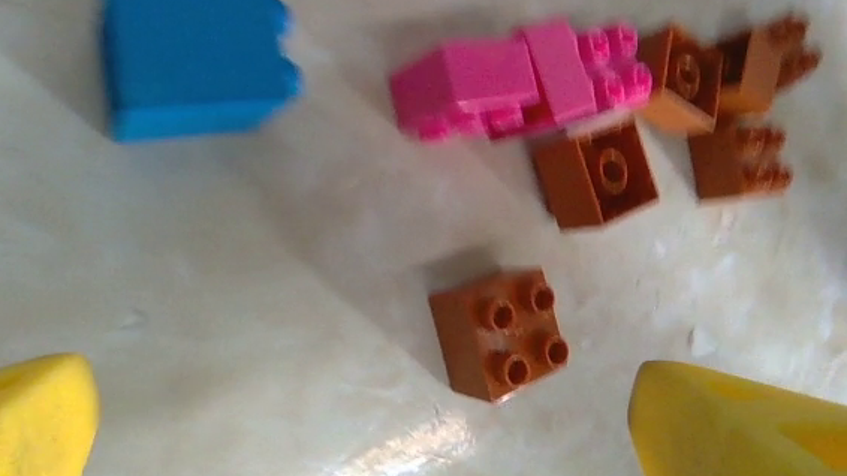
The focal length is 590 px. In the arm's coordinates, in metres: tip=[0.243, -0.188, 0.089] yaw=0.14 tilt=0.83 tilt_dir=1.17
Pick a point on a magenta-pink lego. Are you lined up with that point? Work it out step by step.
Magenta-pink lego: pixel (473, 86)
Where the gripper would land if it went straight down: (230, 357)
Gap right in the image ≈ 0.055 m
Gap up in the image ≈ 0.073 m
Image right, in the arm's axes = (cos(yaw), sin(yaw)) = (cos(0.14), sin(0.14)) = (0.990, 0.140)
Image up, in the arm's axes = (-sin(yaw), cos(yaw)) = (-0.140, 0.990)
Move = gap right · image right + gap up · image up = 0.055 · (0.990, 0.140) + 0.073 · (-0.140, 0.990) = (0.044, 0.080) m
New position = tip + move = (0.243, -0.188) + (0.044, 0.080) = (0.287, -0.108) m
Length of the move = √(0.044² + 0.080²) = 0.091 m
Lined up (within 0.02 m)? 0.091 ≥ 0.02, so no
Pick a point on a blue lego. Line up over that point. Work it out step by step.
Blue lego: pixel (193, 60)
Where the gripper would land if it went straight down: (230, 357)
Gap right in the image ≈ -0.022 m
Gap up in the image ≈ 0.067 m
Image right, in the arm's axes = (cos(yaw), sin(yaw)) = (cos(0.14), sin(0.14)) = (0.990, 0.140)
Image up, in the arm's axes = (-sin(yaw), cos(yaw)) = (-0.140, 0.990)
Move = gap right · image right + gap up · image up = -0.022 · (0.990, 0.140) + 0.067 · (-0.140, 0.990) = (-0.031, 0.063) m
New position = tip + move = (0.243, -0.188) + (-0.031, 0.063) = (0.212, -0.125) m
Length of the move = √((-0.031)² + 0.063²) = 0.070 m
Already lined up (within 0.02 m)? 0.070 ≥ 0.02, so no
